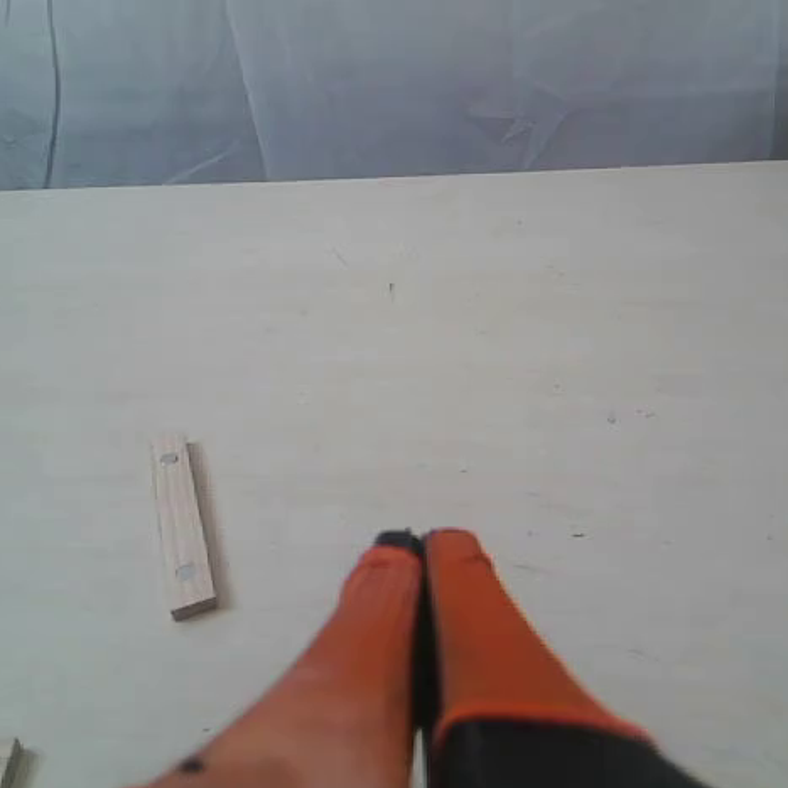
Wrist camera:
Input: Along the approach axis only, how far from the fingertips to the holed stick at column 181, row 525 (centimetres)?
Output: 23.3 centimetres
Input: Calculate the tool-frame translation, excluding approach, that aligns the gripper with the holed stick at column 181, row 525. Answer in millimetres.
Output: 110 millimetres left / 128 millimetres down
